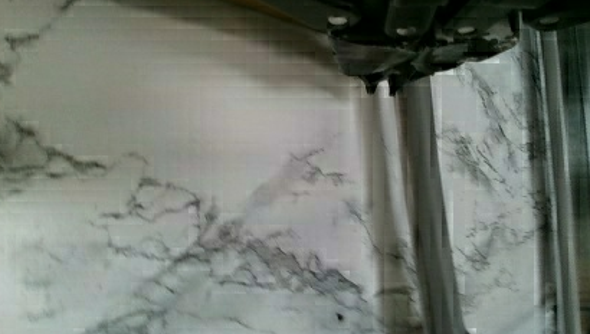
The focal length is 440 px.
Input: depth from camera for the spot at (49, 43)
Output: 13.6 cm
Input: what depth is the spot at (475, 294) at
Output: 27.5 cm
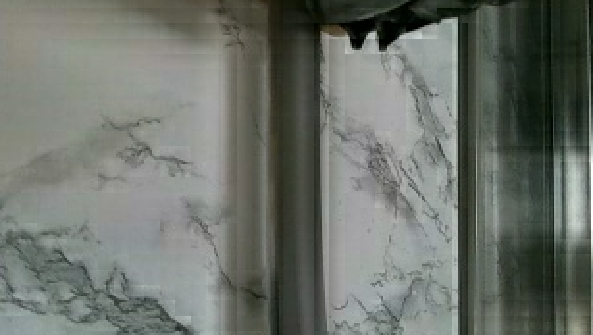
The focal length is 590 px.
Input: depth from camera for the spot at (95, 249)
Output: 17.2 cm
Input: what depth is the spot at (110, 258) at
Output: 17.5 cm
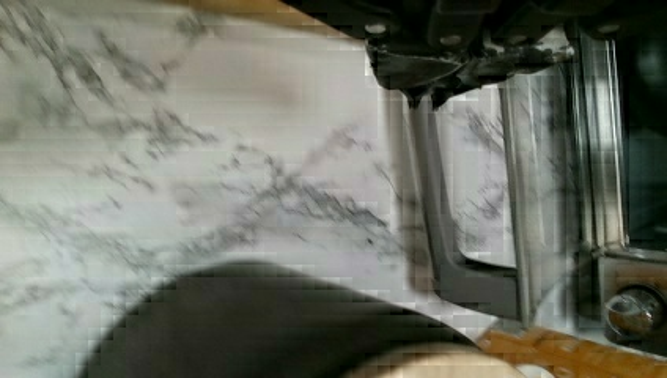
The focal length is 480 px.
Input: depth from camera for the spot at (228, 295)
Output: 23.3 cm
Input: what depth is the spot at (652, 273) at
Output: 37.8 cm
